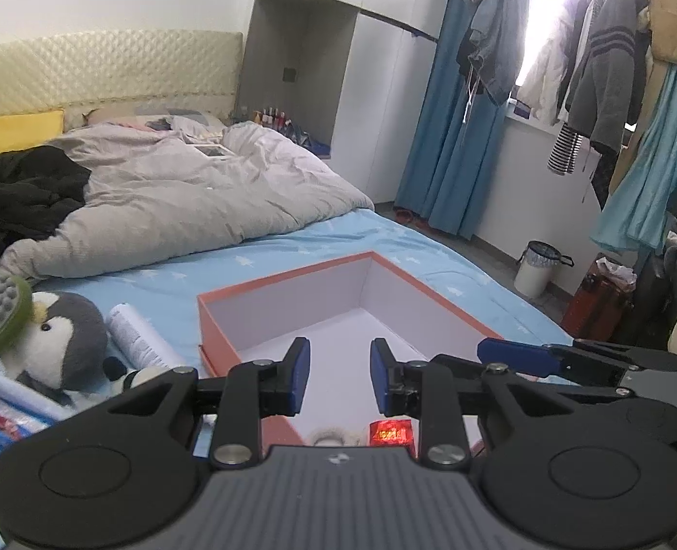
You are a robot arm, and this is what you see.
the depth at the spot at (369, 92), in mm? 1917
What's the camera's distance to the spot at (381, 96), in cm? 199.3
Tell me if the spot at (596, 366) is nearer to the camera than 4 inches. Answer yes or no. no
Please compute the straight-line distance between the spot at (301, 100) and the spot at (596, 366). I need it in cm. 222.3
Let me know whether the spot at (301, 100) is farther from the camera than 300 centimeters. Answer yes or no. no
